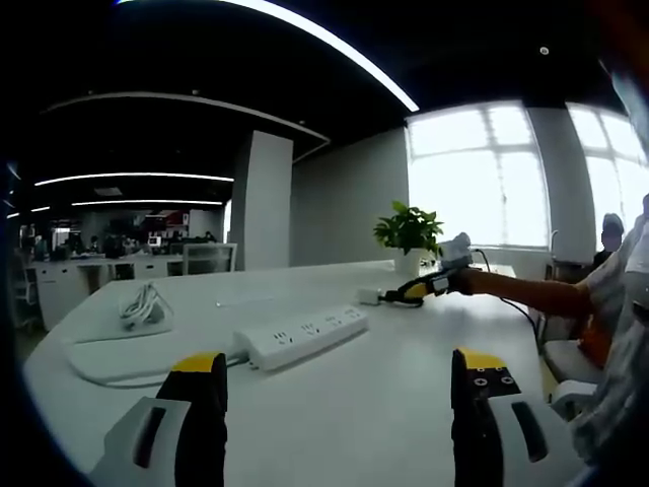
The photo places the spot at (284, 286) at a depth of 69.5 cm.
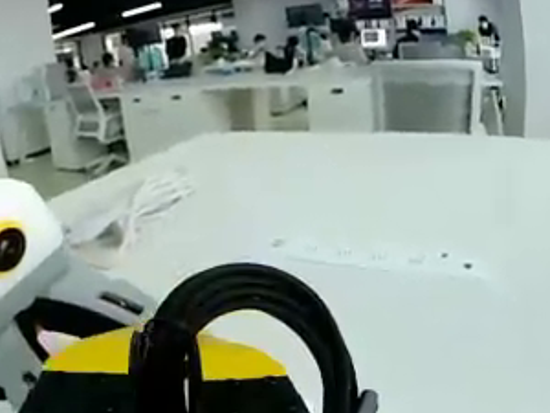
The photo places the spot at (437, 96) at a depth of 136.5 cm.
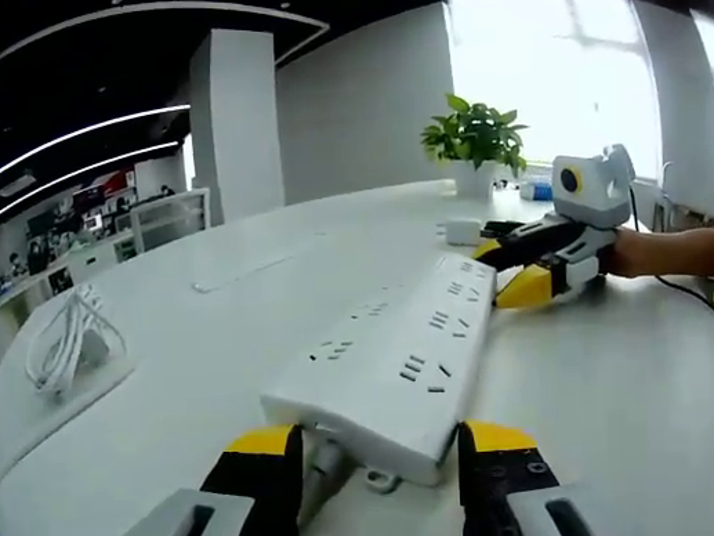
The photo places the spot at (155, 239) at a depth of 120.0 cm.
